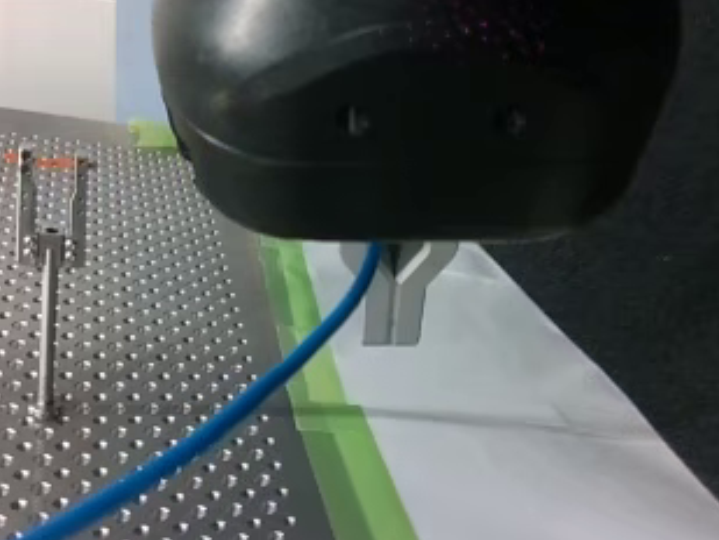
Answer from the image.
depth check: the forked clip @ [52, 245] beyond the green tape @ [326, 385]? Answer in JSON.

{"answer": false}

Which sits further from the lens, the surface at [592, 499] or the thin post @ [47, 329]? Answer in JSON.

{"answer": "surface at [592, 499]"}

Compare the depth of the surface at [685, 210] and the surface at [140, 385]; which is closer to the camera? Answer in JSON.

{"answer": "surface at [140, 385]"}

